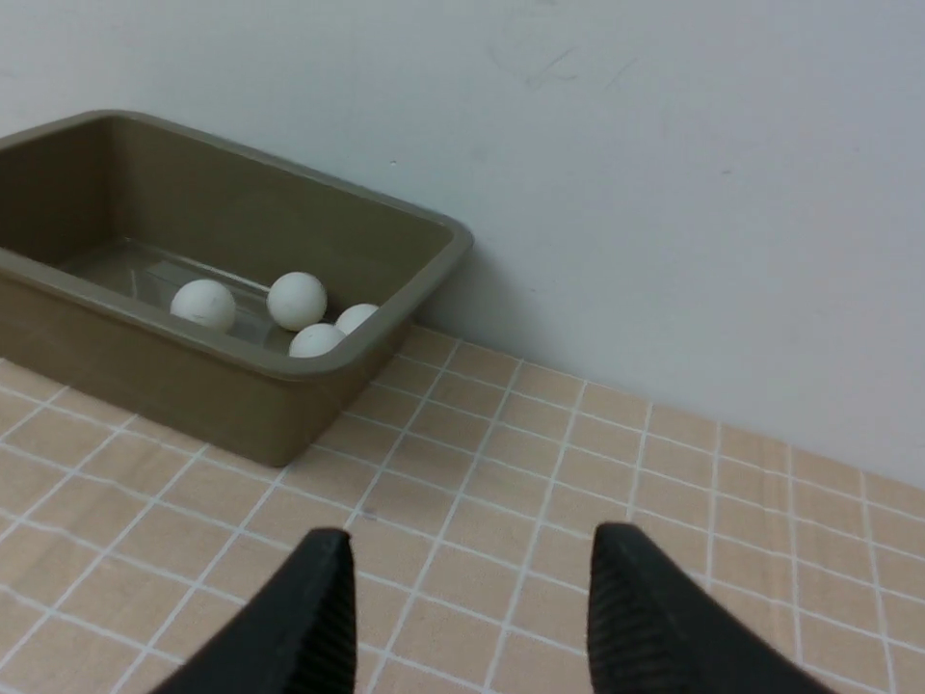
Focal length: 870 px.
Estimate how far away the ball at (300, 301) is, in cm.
57.5
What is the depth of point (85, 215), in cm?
63.5
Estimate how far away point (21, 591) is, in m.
0.392
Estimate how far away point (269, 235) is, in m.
0.628
